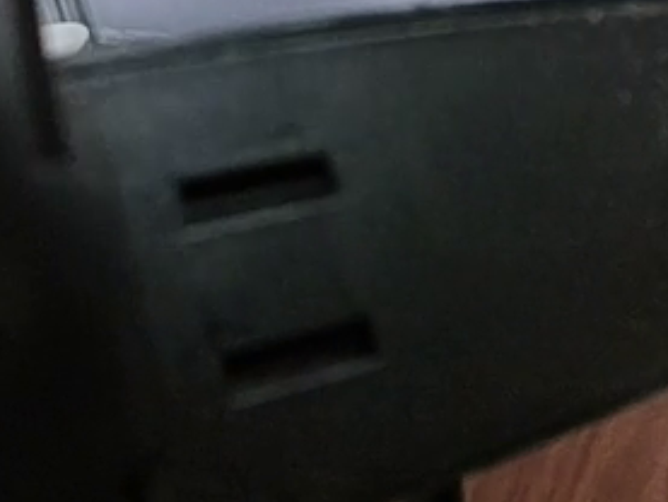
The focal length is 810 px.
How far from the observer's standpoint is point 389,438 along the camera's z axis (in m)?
0.04

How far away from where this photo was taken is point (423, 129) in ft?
0.15

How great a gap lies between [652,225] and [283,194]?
2.5 cm

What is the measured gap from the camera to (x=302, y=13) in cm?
67.0

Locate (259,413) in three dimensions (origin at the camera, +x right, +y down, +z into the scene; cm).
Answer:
(-0.4, 0.8, 4.1)

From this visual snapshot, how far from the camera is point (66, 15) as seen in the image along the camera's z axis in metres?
0.79

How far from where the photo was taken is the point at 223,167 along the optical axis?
0.138ft

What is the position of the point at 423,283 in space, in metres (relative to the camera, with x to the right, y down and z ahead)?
(0.005, 0.002, 0.046)

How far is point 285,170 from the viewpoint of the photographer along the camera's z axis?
4.3cm

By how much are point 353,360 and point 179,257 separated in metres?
0.01

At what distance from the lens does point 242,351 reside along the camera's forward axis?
4.1cm

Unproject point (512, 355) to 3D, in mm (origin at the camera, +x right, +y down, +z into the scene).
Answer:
(10, 6, 47)

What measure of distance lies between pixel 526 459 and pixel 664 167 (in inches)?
9.78

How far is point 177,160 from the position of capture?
0.134 feet

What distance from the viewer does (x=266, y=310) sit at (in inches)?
1.66

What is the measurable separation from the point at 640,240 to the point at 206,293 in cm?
2.8

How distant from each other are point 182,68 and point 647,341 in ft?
0.11
